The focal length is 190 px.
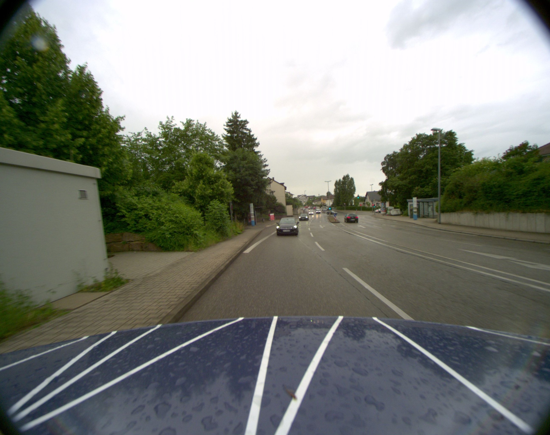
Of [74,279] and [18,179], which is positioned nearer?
[18,179]

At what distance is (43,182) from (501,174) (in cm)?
2393

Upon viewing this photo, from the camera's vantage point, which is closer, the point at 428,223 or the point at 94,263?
the point at 94,263

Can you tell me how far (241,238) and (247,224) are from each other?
1859 centimetres

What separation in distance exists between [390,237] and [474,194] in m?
10.0

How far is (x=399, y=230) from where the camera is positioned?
57.9 feet

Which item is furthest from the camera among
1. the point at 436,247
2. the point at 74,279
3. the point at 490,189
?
the point at 490,189

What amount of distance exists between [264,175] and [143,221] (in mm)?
19629

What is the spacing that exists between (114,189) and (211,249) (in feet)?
16.2

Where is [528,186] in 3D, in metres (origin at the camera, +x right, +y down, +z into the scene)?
(15.80, -2.08, 12.08)

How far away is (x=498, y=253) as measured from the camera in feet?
25.4

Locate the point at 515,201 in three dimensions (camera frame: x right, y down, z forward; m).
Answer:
(15.95, -1.21, 12.84)

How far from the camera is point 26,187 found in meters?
3.40

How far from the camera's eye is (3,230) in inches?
121

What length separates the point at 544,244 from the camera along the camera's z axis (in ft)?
30.7

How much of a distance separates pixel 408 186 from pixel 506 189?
99.9 ft

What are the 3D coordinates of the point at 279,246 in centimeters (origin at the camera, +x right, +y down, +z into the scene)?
(19, 148, 1080)

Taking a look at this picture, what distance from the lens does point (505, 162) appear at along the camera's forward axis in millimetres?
16223

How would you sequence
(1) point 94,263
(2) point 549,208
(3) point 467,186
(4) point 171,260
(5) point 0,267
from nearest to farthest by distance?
(5) point 0,267
(1) point 94,263
(4) point 171,260
(2) point 549,208
(3) point 467,186

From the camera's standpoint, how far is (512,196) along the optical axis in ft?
42.8

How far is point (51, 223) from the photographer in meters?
3.74

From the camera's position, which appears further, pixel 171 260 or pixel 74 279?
pixel 171 260

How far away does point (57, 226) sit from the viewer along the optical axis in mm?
3836
